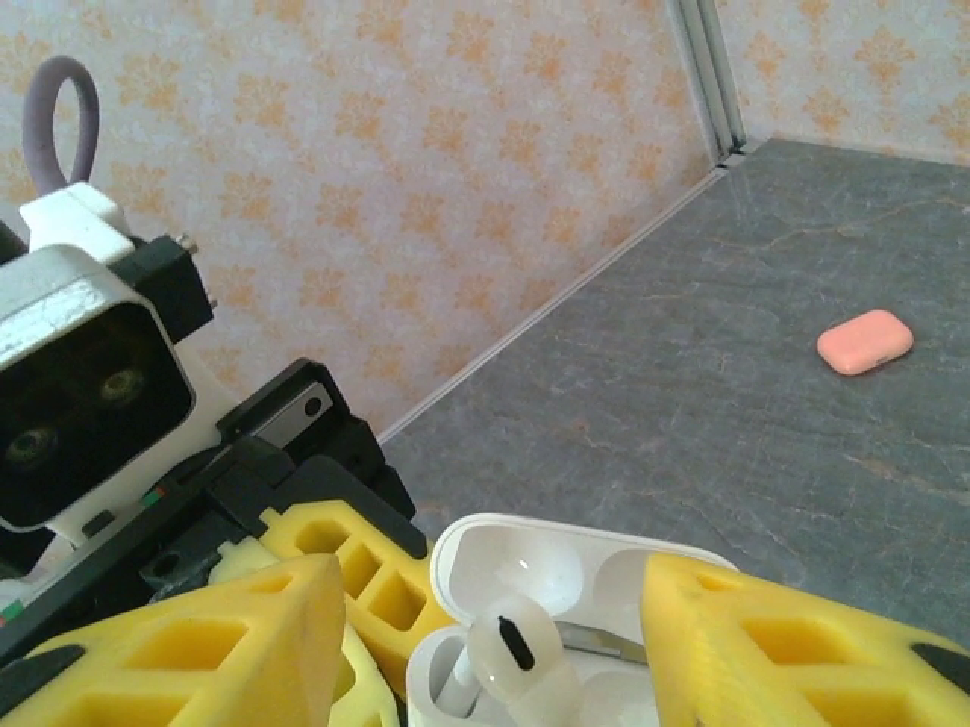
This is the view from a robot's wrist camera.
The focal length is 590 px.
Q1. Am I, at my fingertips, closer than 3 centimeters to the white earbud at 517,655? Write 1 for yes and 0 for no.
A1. 1

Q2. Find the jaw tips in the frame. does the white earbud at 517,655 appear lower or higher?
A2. Lower

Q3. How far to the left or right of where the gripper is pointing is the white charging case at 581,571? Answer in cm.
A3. Right 1.6 centimeters

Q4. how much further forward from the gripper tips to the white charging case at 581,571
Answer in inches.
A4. Approximately 0.5 inches

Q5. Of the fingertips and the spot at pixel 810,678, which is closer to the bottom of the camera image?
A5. The spot at pixel 810,678

